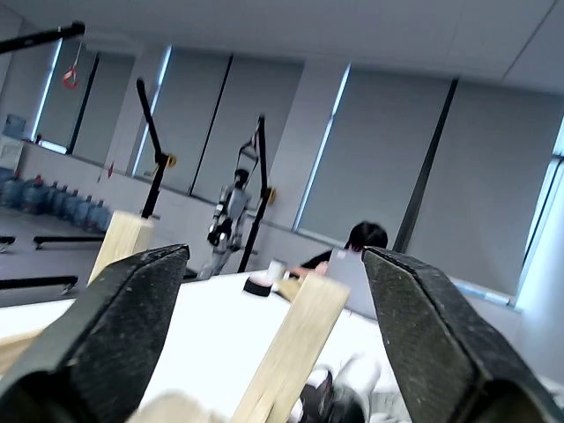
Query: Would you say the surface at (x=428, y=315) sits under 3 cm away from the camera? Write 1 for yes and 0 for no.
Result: 0
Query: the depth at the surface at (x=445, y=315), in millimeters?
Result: ~57 mm.
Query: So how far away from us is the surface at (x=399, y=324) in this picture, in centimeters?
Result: ~7.2 cm.
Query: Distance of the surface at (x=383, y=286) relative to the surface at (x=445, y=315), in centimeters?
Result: ~2.6 cm.
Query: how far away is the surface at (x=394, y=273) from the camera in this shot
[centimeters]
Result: ~7.7 cm.
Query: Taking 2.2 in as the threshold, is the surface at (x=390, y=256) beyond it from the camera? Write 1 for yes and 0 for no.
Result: 1
